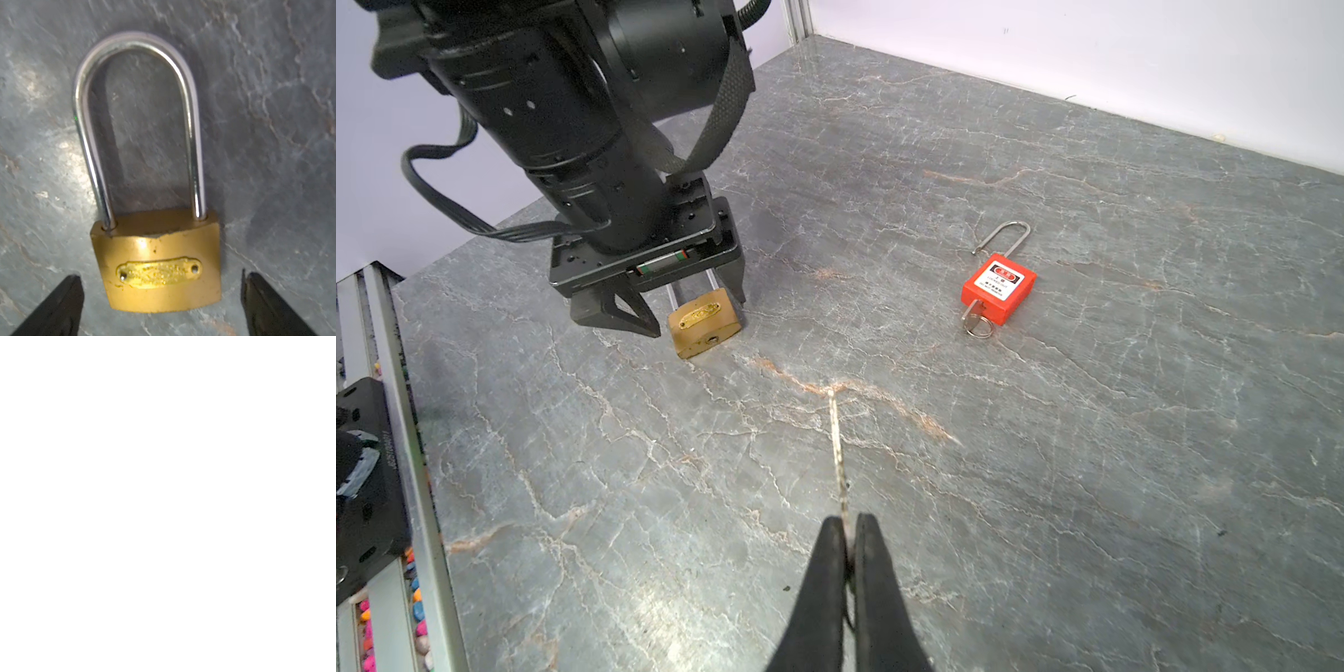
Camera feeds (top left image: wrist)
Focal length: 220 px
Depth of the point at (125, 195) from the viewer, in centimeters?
10.2 cm

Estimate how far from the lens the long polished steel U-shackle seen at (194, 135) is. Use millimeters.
85 mm

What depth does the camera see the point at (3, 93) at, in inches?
3.3 in

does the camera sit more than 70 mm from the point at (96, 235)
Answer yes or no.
yes

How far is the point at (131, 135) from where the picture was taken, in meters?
0.092 m

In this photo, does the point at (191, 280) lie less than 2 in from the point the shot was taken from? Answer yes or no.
no

